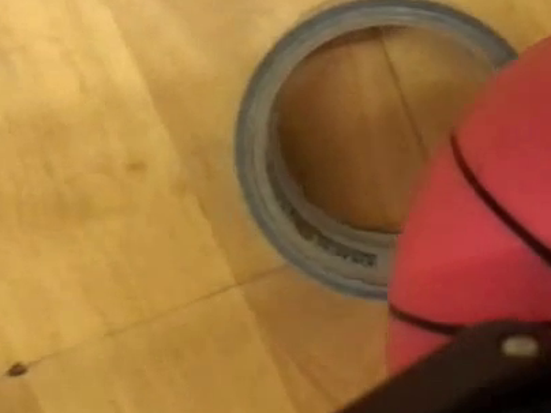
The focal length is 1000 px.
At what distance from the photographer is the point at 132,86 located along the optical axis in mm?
335

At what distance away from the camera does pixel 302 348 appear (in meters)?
0.353

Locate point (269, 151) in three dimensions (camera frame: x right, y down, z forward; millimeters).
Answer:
(-1, -16, 299)

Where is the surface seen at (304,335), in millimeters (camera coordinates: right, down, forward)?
(11, 44, 352)

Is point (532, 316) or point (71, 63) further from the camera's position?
point (71, 63)

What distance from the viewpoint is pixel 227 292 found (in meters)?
0.350

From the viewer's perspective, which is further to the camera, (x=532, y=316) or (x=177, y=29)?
(x=177, y=29)

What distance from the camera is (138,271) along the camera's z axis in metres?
0.351

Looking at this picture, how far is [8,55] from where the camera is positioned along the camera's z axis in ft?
1.100

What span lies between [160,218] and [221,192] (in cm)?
2.2

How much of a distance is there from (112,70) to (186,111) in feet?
0.084

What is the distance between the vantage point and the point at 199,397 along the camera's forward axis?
0.361 meters

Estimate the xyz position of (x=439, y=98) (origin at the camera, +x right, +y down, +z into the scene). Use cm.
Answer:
(5.4, -3.5, 32.7)

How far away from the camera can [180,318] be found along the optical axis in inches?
13.94

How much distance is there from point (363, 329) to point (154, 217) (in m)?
0.079

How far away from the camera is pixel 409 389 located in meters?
0.113

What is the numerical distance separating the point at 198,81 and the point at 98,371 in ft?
0.344

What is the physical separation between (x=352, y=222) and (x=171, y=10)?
0.090m

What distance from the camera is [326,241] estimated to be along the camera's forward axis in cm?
31.0

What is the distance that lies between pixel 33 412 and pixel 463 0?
0.654 feet
